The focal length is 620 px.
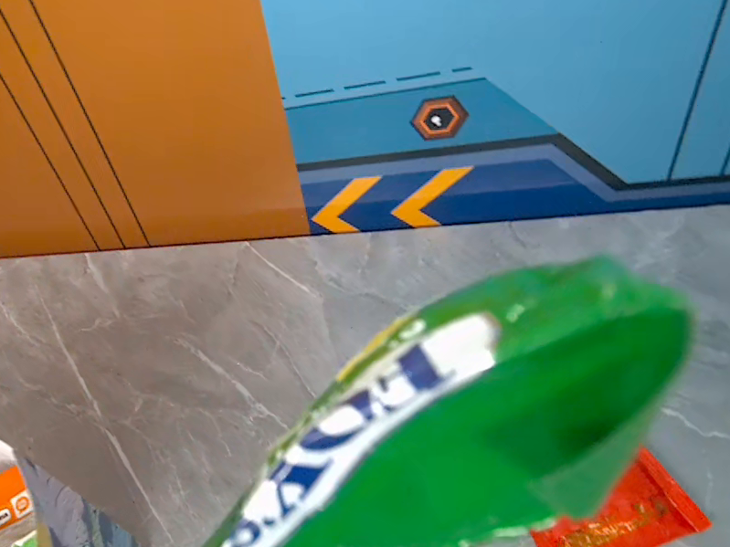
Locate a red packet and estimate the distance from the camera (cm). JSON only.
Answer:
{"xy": [620, 526], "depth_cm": 47.8}

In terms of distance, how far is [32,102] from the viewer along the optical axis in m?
0.581

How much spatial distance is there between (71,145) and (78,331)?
0.639 ft

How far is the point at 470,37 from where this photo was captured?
1.825 ft

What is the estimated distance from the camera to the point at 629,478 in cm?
49.2

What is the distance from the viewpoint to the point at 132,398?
581 mm

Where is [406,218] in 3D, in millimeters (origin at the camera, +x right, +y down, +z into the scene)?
(34, -53, 701)

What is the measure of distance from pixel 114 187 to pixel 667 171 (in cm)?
53.4

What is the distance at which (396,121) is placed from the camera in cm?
61.2

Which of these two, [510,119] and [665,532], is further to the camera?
[510,119]

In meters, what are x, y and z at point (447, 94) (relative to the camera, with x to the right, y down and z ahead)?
(0.061, -0.145, 0.593)

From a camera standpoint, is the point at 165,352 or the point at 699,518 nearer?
the point at 699,518

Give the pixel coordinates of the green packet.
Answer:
(454,441)

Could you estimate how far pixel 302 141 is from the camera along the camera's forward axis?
62.5 cm

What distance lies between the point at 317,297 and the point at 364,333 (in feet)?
0.209

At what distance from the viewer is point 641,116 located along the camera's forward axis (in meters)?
0.616

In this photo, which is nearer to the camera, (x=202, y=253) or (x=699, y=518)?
(x=699, y=518)

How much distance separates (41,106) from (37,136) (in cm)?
4.2

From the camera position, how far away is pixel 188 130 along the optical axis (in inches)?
24.04
